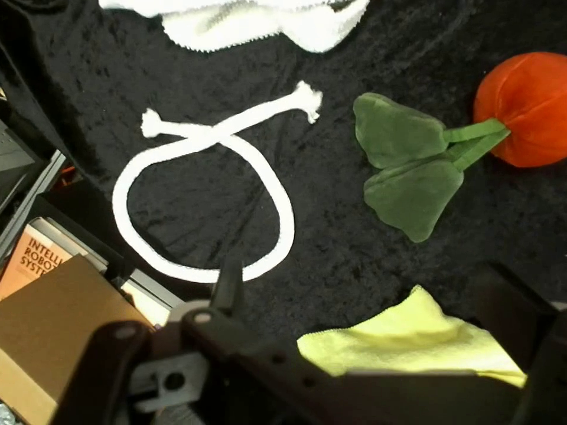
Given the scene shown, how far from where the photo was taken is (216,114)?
400 millimetres

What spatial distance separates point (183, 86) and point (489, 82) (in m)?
0.256

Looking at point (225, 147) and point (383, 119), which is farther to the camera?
point (225, 147)

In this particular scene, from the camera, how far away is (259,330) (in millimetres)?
461

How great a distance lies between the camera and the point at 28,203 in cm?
142.1

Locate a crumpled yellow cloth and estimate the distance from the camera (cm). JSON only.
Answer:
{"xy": [401, 342], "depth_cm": 40.1}

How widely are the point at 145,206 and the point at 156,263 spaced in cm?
6.1

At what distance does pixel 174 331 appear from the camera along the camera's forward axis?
0.114 m

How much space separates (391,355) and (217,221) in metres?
0.205

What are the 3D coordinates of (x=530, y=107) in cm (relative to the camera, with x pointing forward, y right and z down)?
(28.9, 16.3, -7.0)

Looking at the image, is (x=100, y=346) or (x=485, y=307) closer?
(x=100, y=346)

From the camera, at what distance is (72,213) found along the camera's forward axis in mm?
978

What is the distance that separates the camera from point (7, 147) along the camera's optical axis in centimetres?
128.1

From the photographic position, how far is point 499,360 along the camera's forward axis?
357 millimetres

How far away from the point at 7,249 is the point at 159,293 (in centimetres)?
90.0

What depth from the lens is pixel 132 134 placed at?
0.424m

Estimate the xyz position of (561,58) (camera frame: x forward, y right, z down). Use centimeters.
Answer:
(29.1, 18.5, -10.3)

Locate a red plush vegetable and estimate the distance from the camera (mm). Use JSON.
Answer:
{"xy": [543, 108], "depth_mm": 285}

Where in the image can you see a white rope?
(285, 221)

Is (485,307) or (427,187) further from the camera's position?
(427,187)
